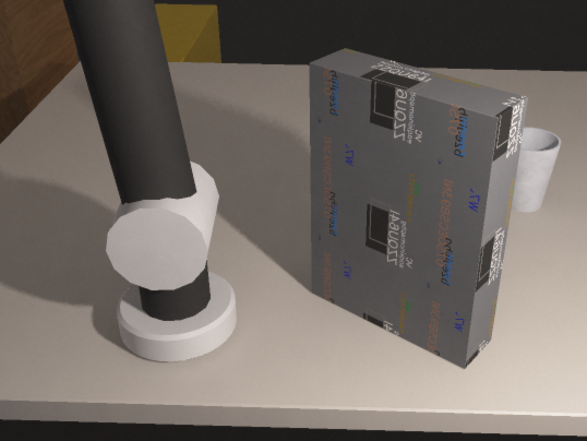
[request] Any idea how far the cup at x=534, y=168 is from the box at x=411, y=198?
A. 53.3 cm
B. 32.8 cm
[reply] B
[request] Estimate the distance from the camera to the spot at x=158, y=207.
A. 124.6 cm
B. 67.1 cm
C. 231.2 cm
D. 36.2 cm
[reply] B
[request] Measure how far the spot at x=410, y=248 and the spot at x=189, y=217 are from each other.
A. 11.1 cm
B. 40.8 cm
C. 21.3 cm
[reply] C
